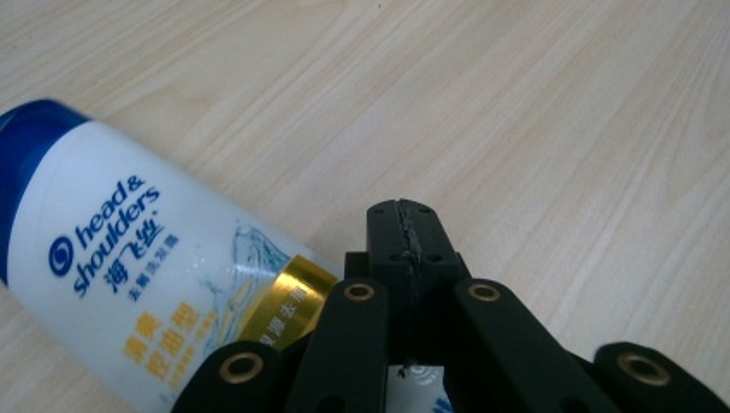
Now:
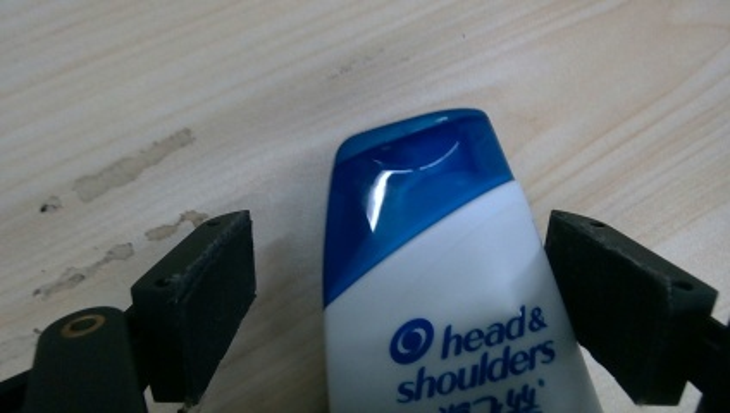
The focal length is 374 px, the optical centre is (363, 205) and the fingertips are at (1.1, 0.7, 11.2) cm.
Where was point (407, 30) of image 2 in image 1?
[91, 63]
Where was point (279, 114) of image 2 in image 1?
out of view
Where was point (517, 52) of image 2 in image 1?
[187, 55]
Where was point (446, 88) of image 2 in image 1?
[131, 96]
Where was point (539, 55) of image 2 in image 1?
[204, 53]
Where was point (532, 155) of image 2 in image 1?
[207, 124]
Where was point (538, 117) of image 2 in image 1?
[207, 97]
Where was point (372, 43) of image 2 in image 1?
[63, 80]
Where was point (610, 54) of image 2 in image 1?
[257, 39]
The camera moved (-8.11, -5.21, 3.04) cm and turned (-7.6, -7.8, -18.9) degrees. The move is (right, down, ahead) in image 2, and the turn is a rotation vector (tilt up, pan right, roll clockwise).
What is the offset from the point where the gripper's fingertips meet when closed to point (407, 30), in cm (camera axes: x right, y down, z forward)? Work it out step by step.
Match in image 1: (91, 63)
Lens distortion: small
Corrected for the turn = (91, 63) rotated by (7.6, 7.8, 18.9) degrees = (211, -57)
Shift in x = 211 - 407 = -196 px
Pixels from centre = 211 - 363 = -152 px
Depth = (focal length · move right - pixels from centre · move ahead) / shift = (374 · (-8.11) - (-152) · 3.04) / (-196) = (-3033.14 - (-462.08)) / (-196) = -2571.06 / (-196) = 13.1 cm
Right of the camera = (x - centre x) · depth / focal length = (407 - 363) · 13.1 / 374 = 1.5 cm
Down from the camera = (y - centre y) · depth / focal length = (30 - 205) · 13.1 / 374 = -6.1 cm
Offset = (right, down, depth) - fingertips = (1.5, -6.1, 13.1) - (1.1, 0.7, 11.2) = (0.4, -6.8, 1.9) cm
If I closed now, would that point be between the fingertips? no
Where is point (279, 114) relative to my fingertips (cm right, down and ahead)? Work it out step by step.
Match in image 1: out of view, so can't triangulate
Depth by eye ≈ 12.2 cm
Right of the camera = (x - centre x) · depth / focal length = (279 - 363) · 12.2 / 374 = -2.7 cm
Down from the camera = (y - centre y) · depth / focal length = (114 - 205) · 12.2 / 374 = -3.0 cm
Offset = (right, down, depth) - fingertips = (-2.7, -3.0, 12.2) - (1.1, 0.7, 11.2) = (-3.8, -3.7, 1.0) cm
If I closed now, would that point be between the fingertips? no
